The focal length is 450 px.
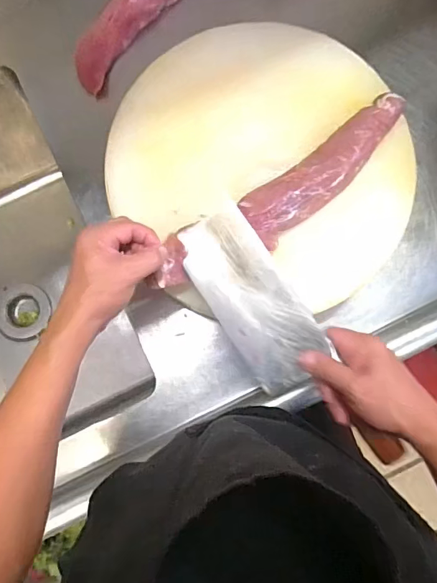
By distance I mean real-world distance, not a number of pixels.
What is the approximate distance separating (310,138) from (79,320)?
1.133 feet

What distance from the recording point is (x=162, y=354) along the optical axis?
591 millimetres

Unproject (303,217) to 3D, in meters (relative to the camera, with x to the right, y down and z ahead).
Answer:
(0.097, -0.084, 0.514)

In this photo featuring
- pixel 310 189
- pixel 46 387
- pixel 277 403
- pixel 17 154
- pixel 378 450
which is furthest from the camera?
pixel 17 154

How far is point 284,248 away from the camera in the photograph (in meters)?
0.526

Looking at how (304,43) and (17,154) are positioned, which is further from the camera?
(17,154)

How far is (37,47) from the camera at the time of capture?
676mm

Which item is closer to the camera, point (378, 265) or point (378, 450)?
point (378, 450)

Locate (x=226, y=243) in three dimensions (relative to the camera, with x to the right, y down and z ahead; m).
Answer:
(0.008, -0.050, 0.470)

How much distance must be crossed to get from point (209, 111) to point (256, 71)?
69mm

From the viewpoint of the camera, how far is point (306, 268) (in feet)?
1.766

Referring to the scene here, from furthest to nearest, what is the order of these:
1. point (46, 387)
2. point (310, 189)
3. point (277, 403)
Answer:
point (277, 403) > point (310, 189) > point (46, 387)

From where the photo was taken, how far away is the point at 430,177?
0.617 meters

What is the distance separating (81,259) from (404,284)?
397 mm

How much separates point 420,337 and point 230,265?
0.264 metres

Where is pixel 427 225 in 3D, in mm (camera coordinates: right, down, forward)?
(283, -89, 613)

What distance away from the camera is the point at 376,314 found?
1.848 ft

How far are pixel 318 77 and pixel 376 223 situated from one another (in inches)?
7.27

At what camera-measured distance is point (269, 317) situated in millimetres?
466

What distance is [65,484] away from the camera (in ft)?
1.812

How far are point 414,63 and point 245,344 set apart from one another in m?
0.455

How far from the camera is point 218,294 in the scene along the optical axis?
1.557 feet

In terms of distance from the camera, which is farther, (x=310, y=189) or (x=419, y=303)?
(x=419, y=303)
